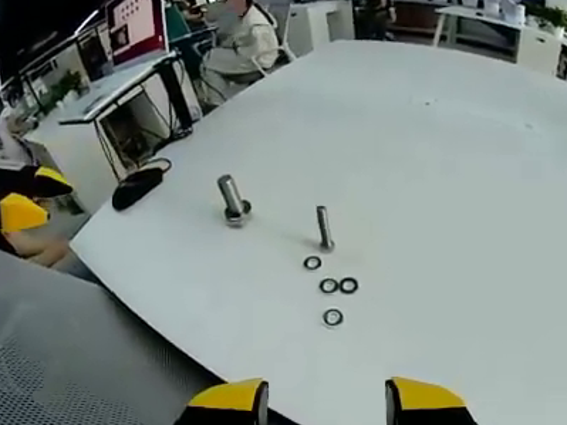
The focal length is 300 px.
Next: the surface at column 478, row 356 or the surface at column 535, row 63, which is closer to the camera?
A) the surface at column 535, row 63
B) the surface at column 478, row 356
B
Give me the direct distance from the surface at column 310, row 307 to the surface at column 337, row 84.
A) 277 millimetres
B) 585 millimetres
B
Pick the nearer of the surface at column 337, row 84 and the surface at column 310, row 307.
A) the surface at column 310, row 307
B) the surface at column 337, row 84
A
So is the surface at column 250, row 178 further from the camera than 300 millimetres, would you say?
A) No
B) Yes
B
What's the distance to the surface at column 85, row 138 from the camera position?
A) 899 millimetres
B) 476 millimetres
C) 1699 millimetres
C
Find the depth of the surface at column 310, row 14.
A) 834 millimetres
B) 3129 millimetres
C) 1296 millimetres
D) 2013 millimetres
B
